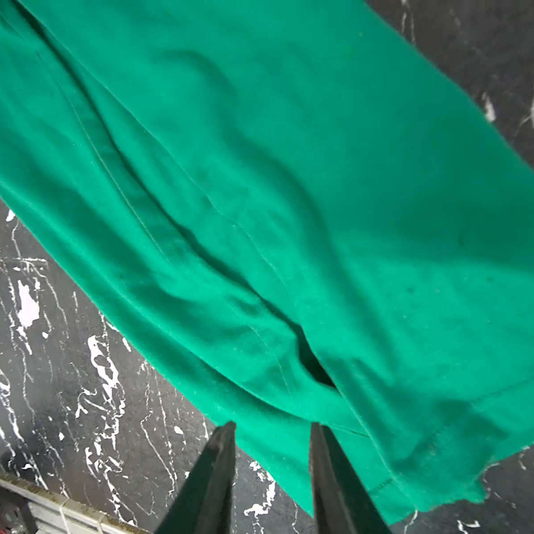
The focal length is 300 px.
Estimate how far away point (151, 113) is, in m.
0.148
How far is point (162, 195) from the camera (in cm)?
16.4
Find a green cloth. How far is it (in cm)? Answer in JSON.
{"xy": [287, 206], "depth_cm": 13.9}
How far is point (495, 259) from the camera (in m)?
0.122
